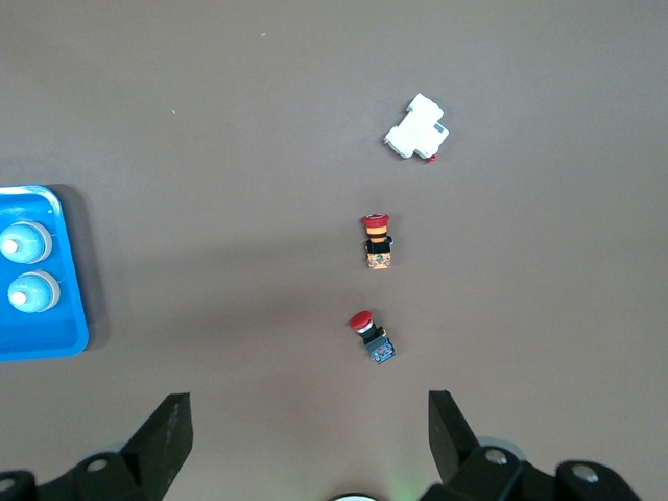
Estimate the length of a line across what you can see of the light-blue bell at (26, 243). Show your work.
True size ≈ 6.1 cm
Edges: (26, 221), (26, 263)
Size in the image = 263 - 221 = 42 px
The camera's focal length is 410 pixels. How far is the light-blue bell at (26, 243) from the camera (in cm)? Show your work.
Depth = focal length * true size / size in the image = 410 * 6.1 / 42 = 59.5 cm
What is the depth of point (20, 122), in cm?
58.4
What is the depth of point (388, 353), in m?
0.61
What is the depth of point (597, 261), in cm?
60.8
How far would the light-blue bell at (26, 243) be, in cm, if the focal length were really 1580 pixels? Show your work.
Depth = focal length * true size / size in the image = 1580 * 6.1 / 42 = 229.5 cm
